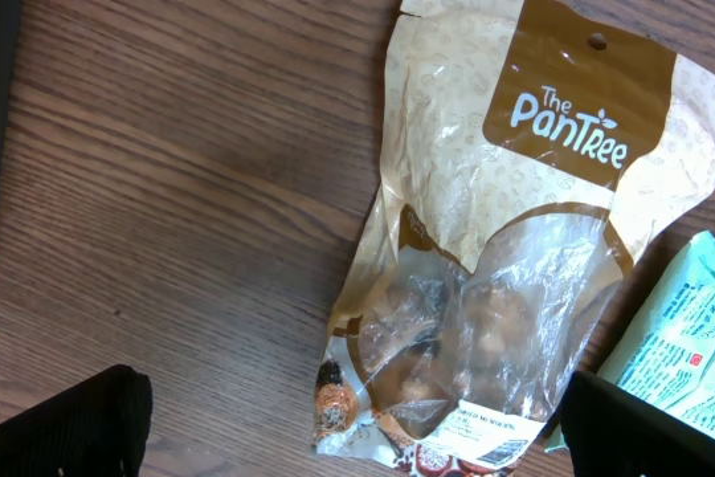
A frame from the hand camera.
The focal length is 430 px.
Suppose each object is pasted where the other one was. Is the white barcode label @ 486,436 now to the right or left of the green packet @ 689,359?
right
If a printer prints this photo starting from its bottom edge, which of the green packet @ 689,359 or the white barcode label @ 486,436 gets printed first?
the white barcode label
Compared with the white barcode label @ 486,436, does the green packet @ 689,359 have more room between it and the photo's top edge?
no
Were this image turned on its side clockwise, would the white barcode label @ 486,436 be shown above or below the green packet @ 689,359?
above
